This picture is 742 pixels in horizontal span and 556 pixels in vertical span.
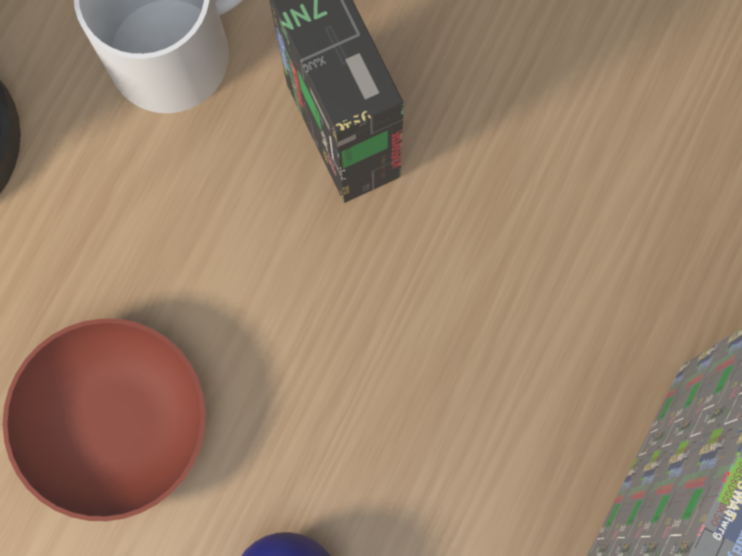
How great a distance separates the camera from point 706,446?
677mm

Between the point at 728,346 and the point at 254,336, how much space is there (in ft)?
1.01

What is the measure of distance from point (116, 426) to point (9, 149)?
0.638ft

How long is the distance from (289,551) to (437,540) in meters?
0.11

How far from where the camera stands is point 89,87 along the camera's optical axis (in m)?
0.94

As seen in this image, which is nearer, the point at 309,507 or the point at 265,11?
the point at 309,507

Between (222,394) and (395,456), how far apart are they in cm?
11.9

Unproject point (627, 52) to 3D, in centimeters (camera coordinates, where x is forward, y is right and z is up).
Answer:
(94.5, 17.4, 15.3)

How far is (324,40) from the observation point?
779mm

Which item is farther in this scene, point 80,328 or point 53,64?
point 53,64

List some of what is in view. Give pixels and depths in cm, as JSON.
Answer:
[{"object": "box", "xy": [342, 92], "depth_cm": 77.3}]

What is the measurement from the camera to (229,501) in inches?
35.01

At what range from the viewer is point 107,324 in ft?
2.88

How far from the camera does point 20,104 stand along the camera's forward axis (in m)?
0.94

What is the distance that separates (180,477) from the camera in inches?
33.71

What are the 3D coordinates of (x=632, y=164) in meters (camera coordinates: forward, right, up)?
(0.929, 0.175, 0.076)

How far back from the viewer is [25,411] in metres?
0.88
